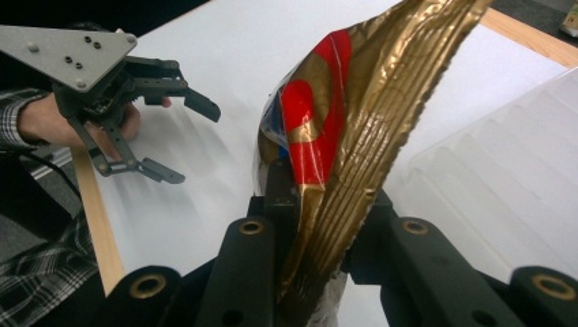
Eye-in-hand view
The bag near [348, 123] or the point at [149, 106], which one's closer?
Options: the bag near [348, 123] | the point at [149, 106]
the bag near [348, 123]
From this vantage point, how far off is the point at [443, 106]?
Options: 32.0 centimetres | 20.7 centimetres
32.0 centimetres
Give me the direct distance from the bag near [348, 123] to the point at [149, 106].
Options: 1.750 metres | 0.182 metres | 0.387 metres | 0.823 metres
0.387 metres
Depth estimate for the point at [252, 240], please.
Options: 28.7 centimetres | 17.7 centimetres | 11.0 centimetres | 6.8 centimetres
6.8 centimetres
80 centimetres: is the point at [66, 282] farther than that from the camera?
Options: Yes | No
No
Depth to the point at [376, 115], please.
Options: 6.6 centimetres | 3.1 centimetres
6.6 centimetres
